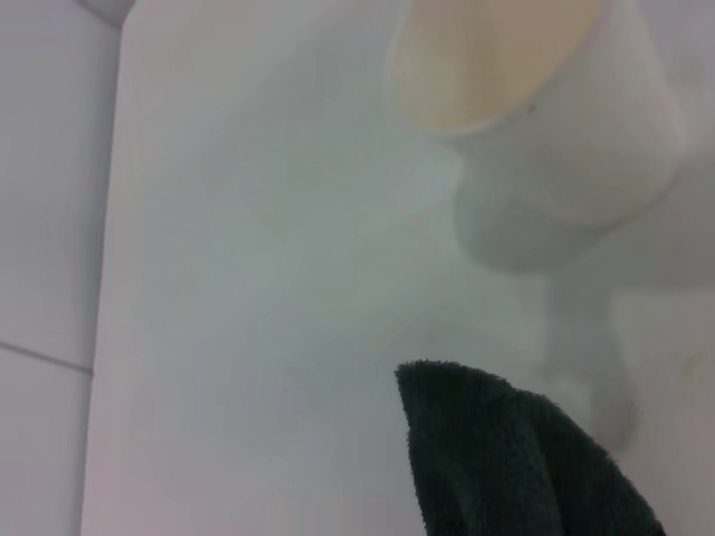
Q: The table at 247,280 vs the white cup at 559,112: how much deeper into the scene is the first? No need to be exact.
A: 19 centimeters
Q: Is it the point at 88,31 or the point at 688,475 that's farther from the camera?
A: the point at 88,31
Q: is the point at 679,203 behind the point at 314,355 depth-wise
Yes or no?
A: no
